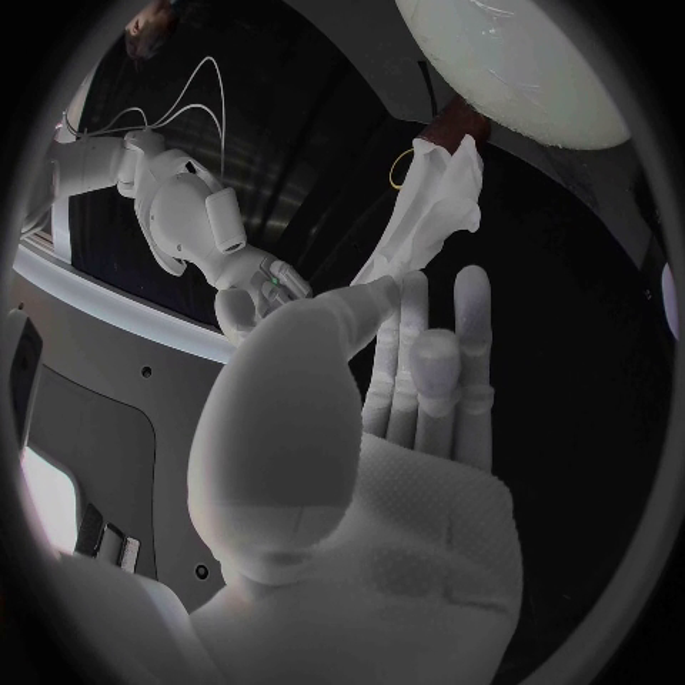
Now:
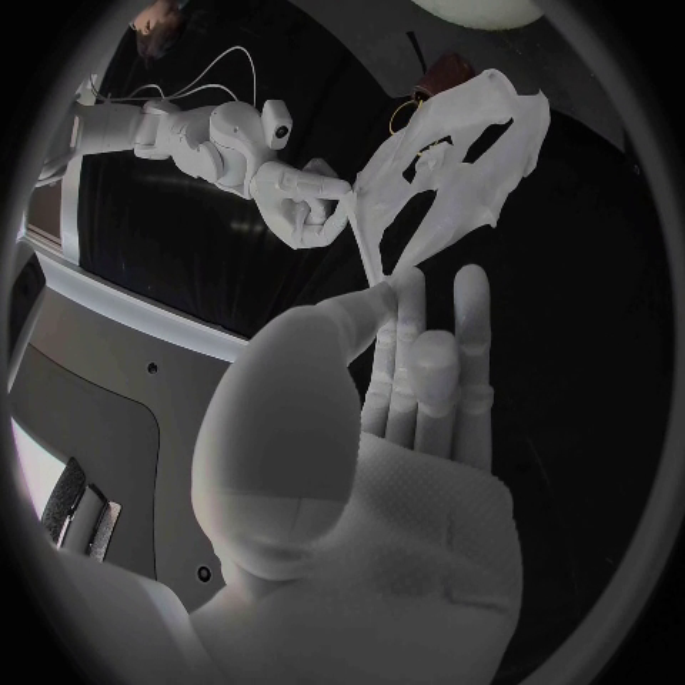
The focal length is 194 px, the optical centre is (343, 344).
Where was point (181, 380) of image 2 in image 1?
[176, 383]
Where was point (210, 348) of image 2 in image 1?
[203, 349]
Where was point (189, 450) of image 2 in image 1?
[185, 452]
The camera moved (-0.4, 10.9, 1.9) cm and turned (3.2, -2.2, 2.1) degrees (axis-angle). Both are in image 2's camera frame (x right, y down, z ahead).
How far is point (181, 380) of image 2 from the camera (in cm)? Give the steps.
In image 1: (176, 383)
Lens distortion: too large to triangulate
Depth: about 95.8 cm
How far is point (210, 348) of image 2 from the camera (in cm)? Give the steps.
In image 1: (203, 349)
Lens distortion: too large to triangulate
Depth: about 120.6 cm
